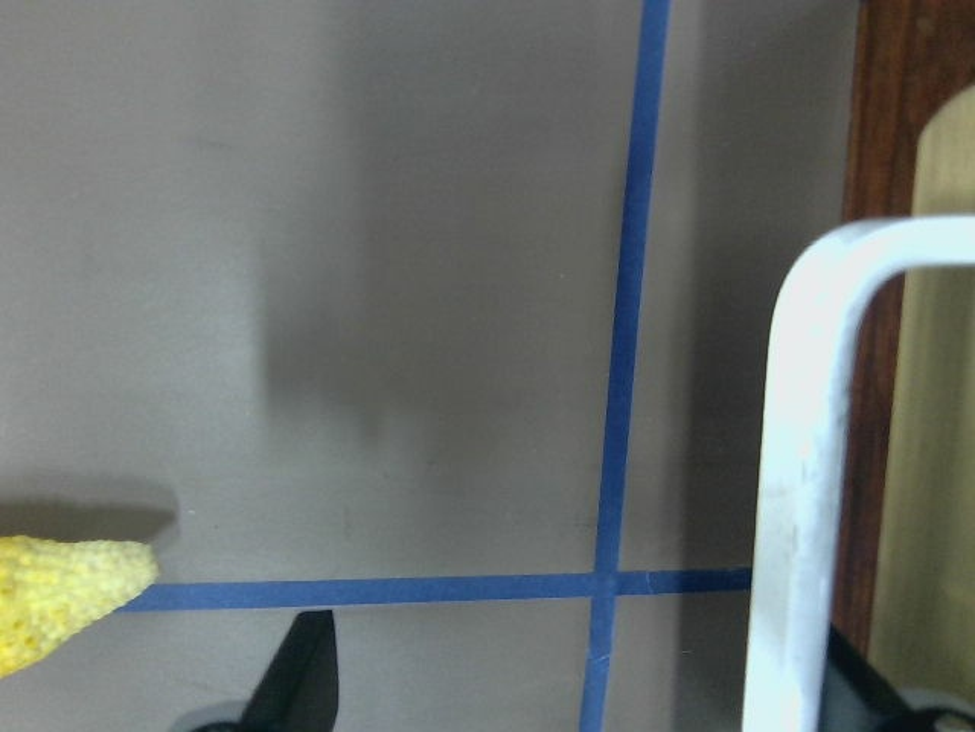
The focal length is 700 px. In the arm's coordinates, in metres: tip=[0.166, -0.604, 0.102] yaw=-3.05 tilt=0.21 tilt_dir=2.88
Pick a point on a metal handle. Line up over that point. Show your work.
Metal handle: pixel (800, 458)
Where the gripper would land: (468, 474)
Error right in the picture ≈ 0.058 m
Error up in the picture ≈ 0.036 m
Picture right, in the arm's axes = (cos(yaw), sin(yaw)) = (cos(-3.05), sin(-3.05)) = (-0.996, -0.091)
Picture up, in the arm's axes = (-sin(yaw), cos(yaw)) = (0.091, -0.996)
Move = error right · picture right + error up · picture up = 0.058 · (-0.996, -0.091) + 0.036 · (0.091, -0.996) = (-0.054, -0.041) m
Target = tip + move = (0.166, -0.604) + (-0.054, -0.041) = (0.112, -0.645) m
Distance to move = √((-0.054)² + (-0.041)²) = 0.068 m
Lined up before moving (within 0.02 m)? 0.068 ≥ 0.02, so no
